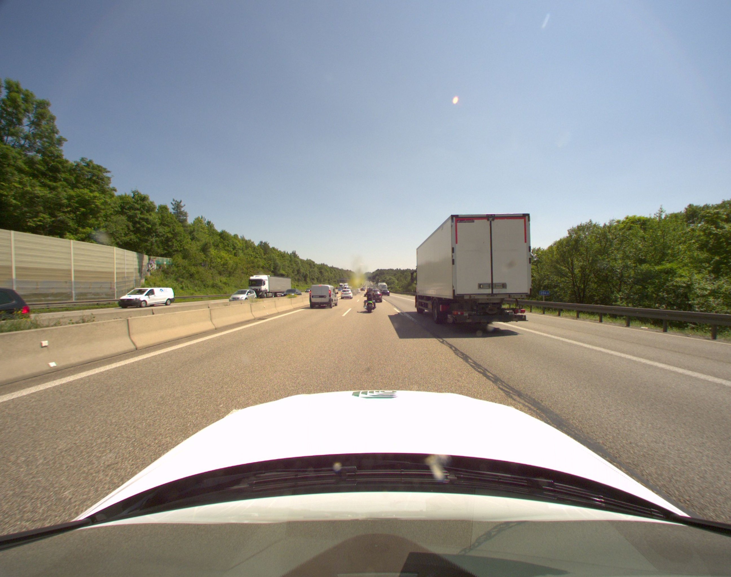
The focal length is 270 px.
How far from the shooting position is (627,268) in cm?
1762

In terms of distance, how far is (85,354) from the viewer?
582cm

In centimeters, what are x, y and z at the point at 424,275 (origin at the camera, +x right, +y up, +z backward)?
(277, 60, -1415)

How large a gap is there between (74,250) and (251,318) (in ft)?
77.8

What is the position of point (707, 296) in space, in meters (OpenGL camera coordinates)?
(18.14, -0.50, -14.75)

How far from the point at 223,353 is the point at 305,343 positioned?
80.5 inches

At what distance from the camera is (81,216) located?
2778 centimetres

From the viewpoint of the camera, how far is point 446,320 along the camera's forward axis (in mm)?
11122

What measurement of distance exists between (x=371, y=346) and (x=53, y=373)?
633cm

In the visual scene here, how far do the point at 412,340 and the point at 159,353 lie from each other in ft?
21.6

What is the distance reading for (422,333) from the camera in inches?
363

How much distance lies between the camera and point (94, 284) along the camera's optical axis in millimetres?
26279

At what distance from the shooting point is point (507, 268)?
338 inches

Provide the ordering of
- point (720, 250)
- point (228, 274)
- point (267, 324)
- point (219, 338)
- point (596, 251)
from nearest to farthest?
point (219, 338) < point (267, 324) < point (720, 250) < point (596, 251) < point (228, 274)

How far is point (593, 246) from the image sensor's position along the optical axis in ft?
59.6

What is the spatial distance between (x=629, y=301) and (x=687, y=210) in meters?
36.9

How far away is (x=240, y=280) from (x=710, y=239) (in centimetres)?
7628

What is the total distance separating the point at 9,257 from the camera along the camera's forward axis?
19989 millimetres

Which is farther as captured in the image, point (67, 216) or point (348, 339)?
point (67, 216)

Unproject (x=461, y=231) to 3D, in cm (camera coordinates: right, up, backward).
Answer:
(286, 171, -860)

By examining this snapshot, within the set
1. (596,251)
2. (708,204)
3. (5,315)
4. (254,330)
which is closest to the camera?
(5,315)

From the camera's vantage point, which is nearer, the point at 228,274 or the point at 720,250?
the point at 720,250

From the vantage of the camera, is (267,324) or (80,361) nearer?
(80,361)
